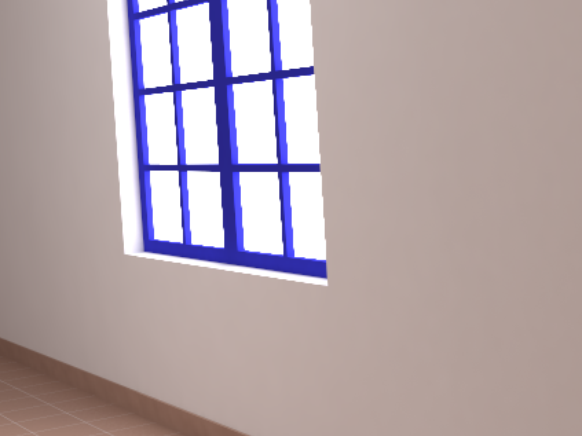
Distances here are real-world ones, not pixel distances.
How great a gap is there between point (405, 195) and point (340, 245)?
410 millimetres

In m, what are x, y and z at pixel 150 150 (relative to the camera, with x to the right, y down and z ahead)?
(-0.63, -0.31, 5.54)

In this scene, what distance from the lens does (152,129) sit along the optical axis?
18.2 ft

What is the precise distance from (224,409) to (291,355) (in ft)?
1.99

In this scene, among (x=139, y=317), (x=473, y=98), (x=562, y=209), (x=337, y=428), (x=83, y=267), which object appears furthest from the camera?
(x=83, y=267)

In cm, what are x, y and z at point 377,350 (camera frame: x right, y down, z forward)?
(27, 41, 380)

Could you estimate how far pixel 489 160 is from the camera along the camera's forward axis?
3236 millimetres

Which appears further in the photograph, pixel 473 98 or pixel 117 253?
pixel 117 253

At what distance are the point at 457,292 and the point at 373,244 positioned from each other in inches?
16.7

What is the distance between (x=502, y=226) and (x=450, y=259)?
256 mm

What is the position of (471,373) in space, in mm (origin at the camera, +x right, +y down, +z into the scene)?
(501, 430, 3400)

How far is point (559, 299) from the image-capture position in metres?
3.06

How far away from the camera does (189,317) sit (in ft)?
16.3

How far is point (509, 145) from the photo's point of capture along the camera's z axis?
10.4ft

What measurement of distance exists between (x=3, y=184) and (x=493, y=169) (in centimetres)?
430

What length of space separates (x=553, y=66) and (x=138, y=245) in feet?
9.56

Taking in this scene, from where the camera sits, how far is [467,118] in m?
3.30

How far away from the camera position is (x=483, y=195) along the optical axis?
3.27 meters

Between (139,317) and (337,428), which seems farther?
(139,317)

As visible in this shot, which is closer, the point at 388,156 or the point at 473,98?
the point at 473,98

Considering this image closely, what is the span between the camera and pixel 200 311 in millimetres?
4871

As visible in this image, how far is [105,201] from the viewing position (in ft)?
18.5

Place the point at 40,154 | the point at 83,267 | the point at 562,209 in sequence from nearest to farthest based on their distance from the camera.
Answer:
1. the point at 562,209
2. the point at 83,267
3. the point at 40,154
